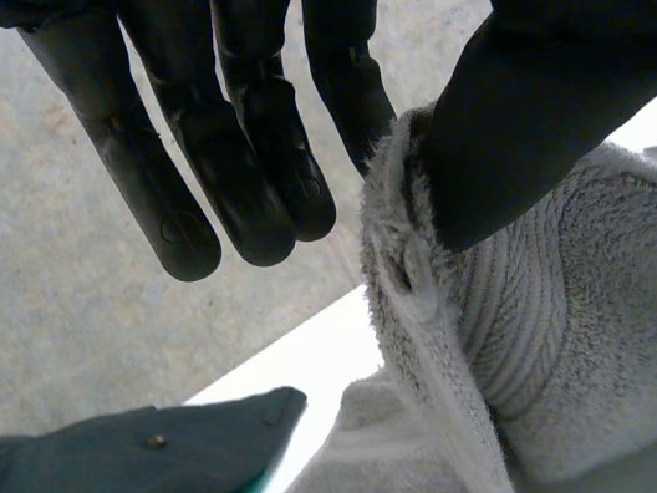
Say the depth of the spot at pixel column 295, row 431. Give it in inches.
17.1 in
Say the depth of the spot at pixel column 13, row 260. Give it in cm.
61.1 cm
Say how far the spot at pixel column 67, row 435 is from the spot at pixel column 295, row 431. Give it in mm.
190 mm
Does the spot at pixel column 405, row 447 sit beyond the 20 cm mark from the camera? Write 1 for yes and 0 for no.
1
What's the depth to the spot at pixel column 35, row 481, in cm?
33.4 cm
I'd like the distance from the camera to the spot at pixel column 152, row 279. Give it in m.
0.666 m
